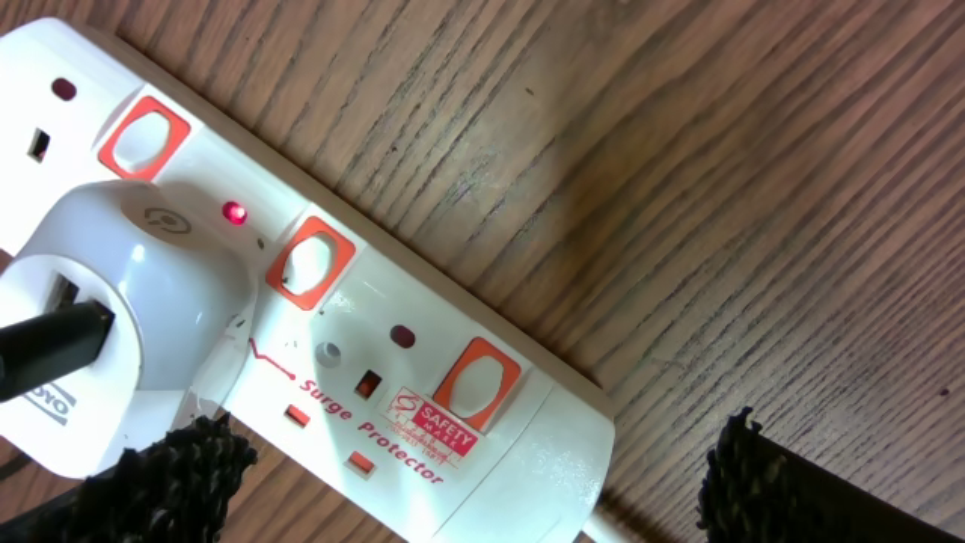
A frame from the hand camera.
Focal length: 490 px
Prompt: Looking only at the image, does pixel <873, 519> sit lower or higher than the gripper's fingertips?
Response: Pixel <873, 519> is lower in the image.

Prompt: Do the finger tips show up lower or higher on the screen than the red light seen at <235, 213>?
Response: The finger tips are lower in the picture.

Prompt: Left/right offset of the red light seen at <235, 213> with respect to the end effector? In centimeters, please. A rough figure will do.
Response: Roughly 6cm to the left for the red light seen at <235, 213>.

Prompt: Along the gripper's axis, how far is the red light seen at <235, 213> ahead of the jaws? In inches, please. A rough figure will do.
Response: About 2in along the axis.

